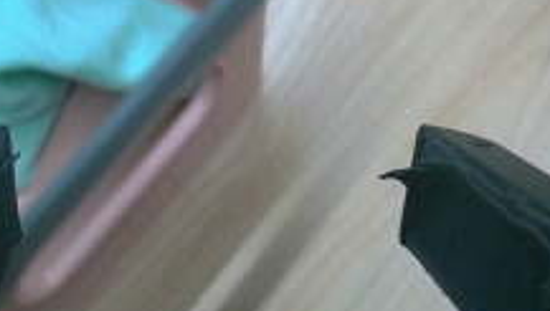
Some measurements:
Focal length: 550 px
| nearer to lens (the spot at pixel column 97, row 271 / the spot at pixel column 295, row 61) | the spot at pixel column 97, row 271 |
| the spot at pixel column 376, row 304 range from camera | 7.9 inches |
| the spot at pixel column 376, row 304 distance from the spot at pixel column 295, row 61 | 4.1 inches |
| the spot at pixel column 160, row 266 range from camera | 8.1 inches |
| depth of the spot at pixel column 254, row 289 | 8.0 inches |
| range the spot at pixel column 160, row 266 to the spot at pixel column 125, row 74 | 2.9 inches |
| camera depth of the spot at pixel column 125, row 74 | 7.7 inches |
